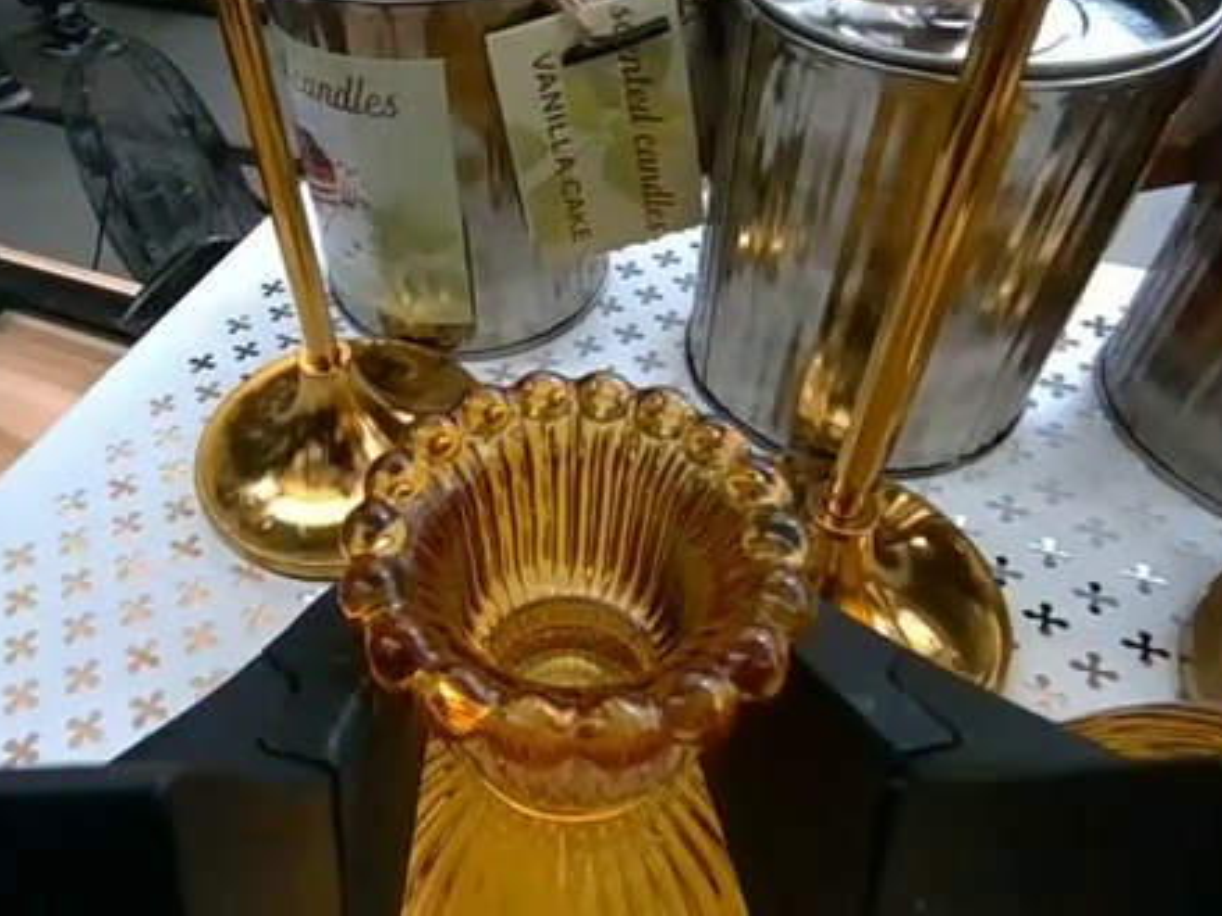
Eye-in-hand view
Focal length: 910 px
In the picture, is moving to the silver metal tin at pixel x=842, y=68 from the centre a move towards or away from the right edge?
towards
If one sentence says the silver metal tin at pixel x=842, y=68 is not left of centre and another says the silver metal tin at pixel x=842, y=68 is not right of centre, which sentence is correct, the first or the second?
the first
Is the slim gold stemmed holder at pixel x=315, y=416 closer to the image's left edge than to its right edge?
yes
